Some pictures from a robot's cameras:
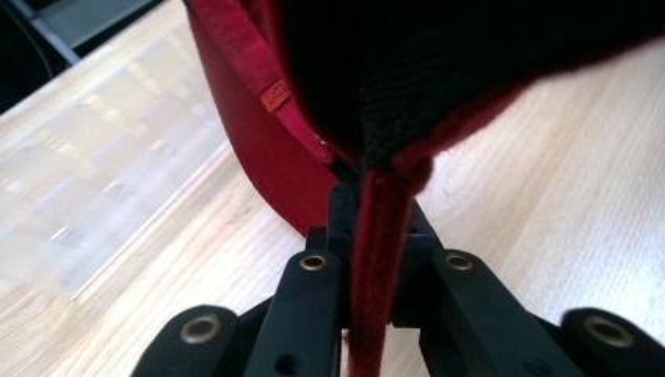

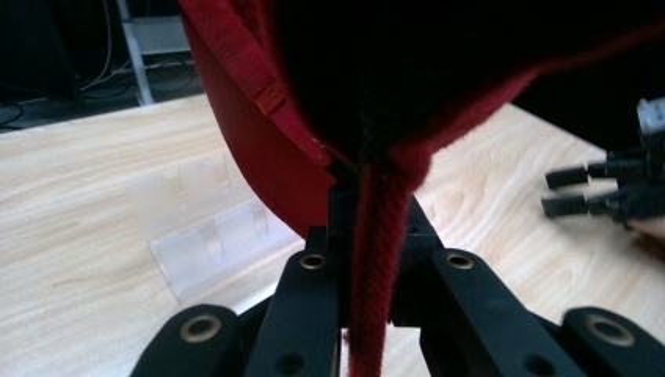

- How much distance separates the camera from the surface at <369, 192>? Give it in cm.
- 6.6 cm
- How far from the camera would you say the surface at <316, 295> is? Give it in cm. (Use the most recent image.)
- 6.4 cm
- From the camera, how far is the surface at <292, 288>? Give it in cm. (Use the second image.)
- 6.7 cm
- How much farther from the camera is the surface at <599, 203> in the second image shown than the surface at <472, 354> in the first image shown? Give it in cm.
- 36.0 cm
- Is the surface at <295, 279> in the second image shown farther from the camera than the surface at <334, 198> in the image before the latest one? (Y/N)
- N
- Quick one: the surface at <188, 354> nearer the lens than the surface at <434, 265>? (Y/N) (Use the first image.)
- Y
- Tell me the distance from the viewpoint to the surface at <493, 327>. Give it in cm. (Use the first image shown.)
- 5.5 cm
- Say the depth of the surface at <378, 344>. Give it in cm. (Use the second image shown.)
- 7.5 cm
